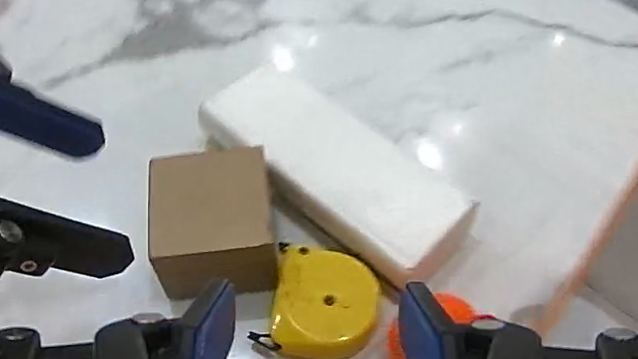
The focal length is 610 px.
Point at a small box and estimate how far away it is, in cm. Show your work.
Location: (208, 203)
Opposite edges: (148, 229), (271, 217)
Size in the image = sqrt((271 - 148)^2 + (229 - 217)^2) = 124 px
True size: about 5.8 cm
Depth = focal length * true size / size in the image = 610 * 5.8 / 124 = 28.5 cm
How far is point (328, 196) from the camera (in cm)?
30.2
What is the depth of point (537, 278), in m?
0.31
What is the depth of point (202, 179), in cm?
28.9
